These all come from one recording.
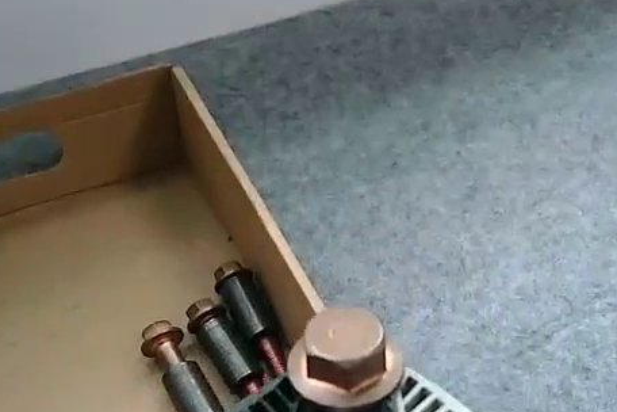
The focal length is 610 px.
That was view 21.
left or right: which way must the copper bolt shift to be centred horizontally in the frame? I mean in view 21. right
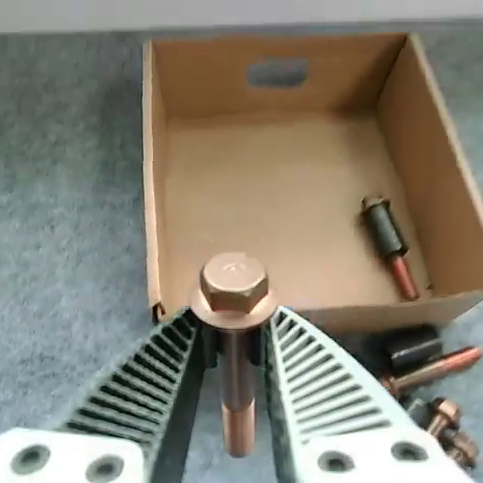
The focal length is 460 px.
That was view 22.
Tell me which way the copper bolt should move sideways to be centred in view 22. left
